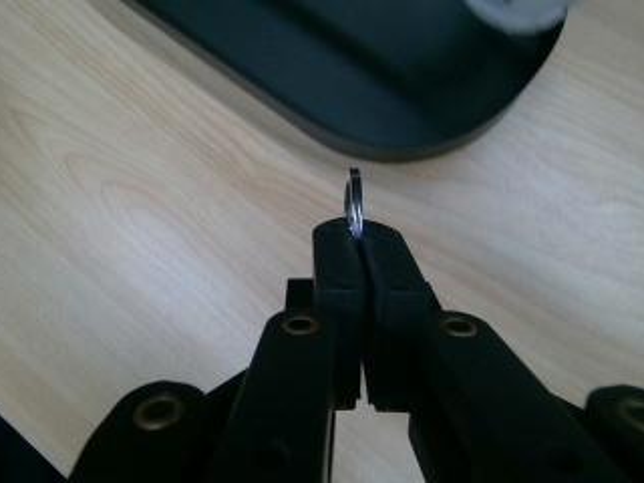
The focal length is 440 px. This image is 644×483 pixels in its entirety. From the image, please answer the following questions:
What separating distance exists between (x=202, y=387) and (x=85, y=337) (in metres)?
0.073

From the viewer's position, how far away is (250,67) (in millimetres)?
244

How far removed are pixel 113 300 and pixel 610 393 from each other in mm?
239

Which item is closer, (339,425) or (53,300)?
(339,425)

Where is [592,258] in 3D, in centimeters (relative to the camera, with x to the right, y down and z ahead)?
(13.4, 0.8, 21.7)

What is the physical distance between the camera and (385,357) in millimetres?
80

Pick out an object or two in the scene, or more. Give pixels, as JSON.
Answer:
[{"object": "small metal key ring", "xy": [355, 202]}]

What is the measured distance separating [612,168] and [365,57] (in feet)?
0.456

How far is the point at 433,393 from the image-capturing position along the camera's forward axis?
6.8 centimetres

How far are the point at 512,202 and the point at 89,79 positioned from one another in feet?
0.816

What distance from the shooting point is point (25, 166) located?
0.256m

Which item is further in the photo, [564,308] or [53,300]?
[53,300]

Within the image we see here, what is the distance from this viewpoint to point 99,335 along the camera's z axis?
0.241m

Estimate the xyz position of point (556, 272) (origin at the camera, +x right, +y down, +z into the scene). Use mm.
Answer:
(117, 16, 218)

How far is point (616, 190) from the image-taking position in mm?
219

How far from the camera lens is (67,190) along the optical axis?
0.251 m

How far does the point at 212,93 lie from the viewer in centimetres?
24.7

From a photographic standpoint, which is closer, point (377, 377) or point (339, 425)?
point (377, 377)
